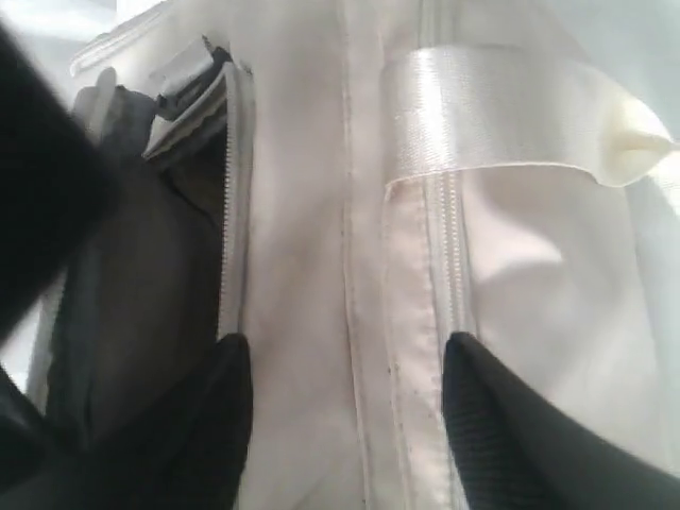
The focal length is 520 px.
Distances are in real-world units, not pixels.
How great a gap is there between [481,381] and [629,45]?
0.672 ft

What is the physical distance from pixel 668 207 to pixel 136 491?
0.21 metres

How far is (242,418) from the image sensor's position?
10.9 cm

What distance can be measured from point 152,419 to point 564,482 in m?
0.06

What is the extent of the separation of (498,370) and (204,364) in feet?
0.18

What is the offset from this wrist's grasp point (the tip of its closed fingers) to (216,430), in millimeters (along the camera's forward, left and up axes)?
(-28, 23, -3)

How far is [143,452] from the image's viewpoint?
0.238 feet

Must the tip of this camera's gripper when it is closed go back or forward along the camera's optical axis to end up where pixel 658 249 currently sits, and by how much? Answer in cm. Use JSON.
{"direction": "forward", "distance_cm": 8.9}

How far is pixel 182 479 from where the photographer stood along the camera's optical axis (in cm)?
7.3

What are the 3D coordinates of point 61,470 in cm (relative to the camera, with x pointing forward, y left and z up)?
(6.8, 3.6, -3.1)

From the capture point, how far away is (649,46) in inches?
8.89

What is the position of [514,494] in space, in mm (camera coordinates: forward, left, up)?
(76, -25, -38)

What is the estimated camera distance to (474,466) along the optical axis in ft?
0.32

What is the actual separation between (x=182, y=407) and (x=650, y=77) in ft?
0.76

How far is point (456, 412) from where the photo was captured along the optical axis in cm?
10.7

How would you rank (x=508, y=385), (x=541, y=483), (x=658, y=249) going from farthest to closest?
(x=658, y=249) > (x=508, y=385) > (x=541, y=483)

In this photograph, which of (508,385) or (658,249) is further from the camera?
(658,249)

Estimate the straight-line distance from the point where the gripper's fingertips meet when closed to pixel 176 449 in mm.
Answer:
53

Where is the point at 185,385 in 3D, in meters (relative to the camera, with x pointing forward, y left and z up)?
(0.092, 0.027, -0.027)

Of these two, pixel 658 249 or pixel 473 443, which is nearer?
pixel 473 443

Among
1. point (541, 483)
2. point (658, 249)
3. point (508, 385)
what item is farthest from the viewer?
point (658, 249)

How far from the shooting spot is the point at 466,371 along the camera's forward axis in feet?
0.32

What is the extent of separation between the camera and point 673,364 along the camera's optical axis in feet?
0.70

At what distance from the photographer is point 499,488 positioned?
83 mm

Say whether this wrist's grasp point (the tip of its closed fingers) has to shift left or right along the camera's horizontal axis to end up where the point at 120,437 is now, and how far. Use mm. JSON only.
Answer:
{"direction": "left", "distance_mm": 33}

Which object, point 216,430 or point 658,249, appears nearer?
point 216,430
